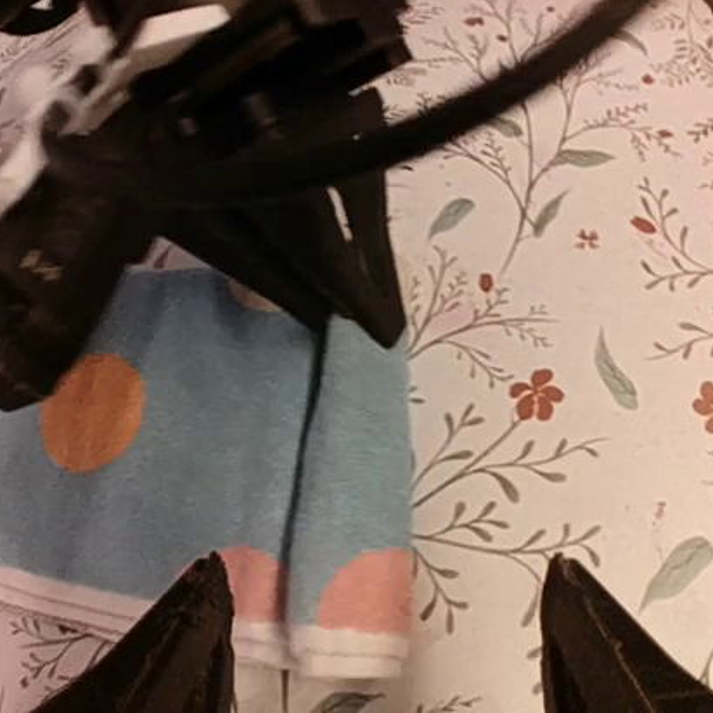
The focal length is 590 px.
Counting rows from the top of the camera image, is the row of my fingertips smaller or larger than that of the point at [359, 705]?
Smaller.
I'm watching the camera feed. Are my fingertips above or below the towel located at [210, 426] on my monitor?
Below.
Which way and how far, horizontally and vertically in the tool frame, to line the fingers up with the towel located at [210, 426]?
5.8 centimetres left; 3.3 centimetres down.
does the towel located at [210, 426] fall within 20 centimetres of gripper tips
Yep.
